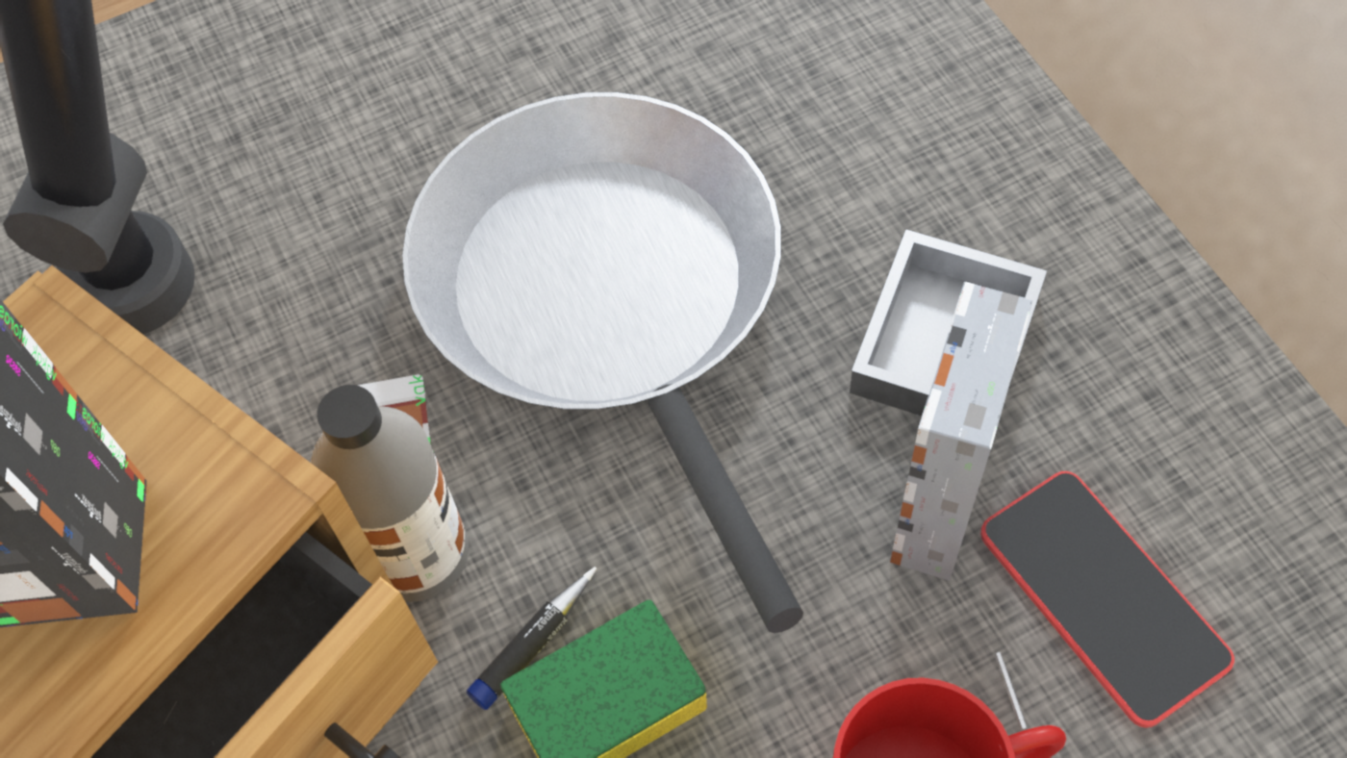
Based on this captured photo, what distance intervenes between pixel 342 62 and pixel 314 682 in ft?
1.93

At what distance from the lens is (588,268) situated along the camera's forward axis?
1016mm

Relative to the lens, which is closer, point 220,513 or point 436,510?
point 220,513

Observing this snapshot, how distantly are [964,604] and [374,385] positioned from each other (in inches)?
15.42

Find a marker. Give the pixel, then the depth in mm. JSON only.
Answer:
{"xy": [526, 644], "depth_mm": 880}

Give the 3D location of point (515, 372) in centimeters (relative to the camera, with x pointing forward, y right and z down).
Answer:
(98.0, -10.1, -0.4)

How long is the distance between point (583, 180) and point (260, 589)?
1.281 feet

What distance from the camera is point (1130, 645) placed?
0.87 m

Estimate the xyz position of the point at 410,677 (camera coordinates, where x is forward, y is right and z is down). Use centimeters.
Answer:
(74.2, -12.7, 14.4)

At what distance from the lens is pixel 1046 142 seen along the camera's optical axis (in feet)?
3.46

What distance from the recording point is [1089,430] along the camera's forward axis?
0.95 meters

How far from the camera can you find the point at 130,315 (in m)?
0.98

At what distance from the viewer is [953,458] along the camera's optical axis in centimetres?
77.2

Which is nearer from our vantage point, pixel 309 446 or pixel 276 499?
pixel 276 499

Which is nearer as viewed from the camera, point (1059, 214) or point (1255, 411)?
point (1255, 411)

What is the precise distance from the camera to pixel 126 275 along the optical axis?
3.212 feet

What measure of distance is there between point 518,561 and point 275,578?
0.18 metres

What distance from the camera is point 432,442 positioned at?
96.3 centimetres
